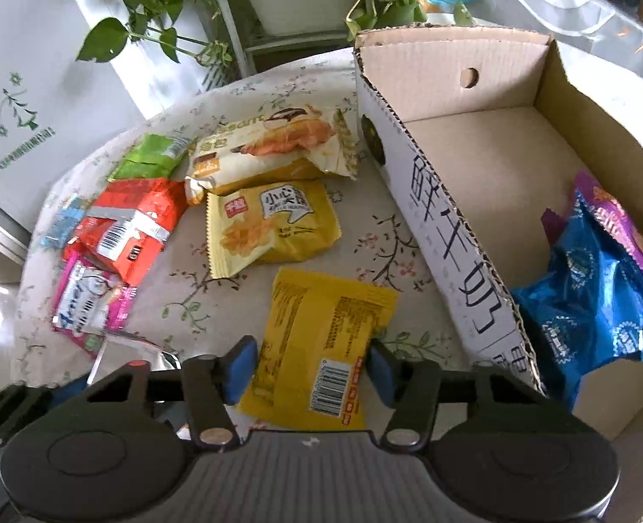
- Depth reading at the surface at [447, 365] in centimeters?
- 15.2 centimeters.
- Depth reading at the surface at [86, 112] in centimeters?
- 28.2 centimeters.
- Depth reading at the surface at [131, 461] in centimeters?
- 4.1 centimeters.
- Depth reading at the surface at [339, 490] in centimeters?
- 4.2 centimeters.
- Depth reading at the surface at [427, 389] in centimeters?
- 7.4 centimeters.
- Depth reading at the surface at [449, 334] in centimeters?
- 16.0 centimeters.
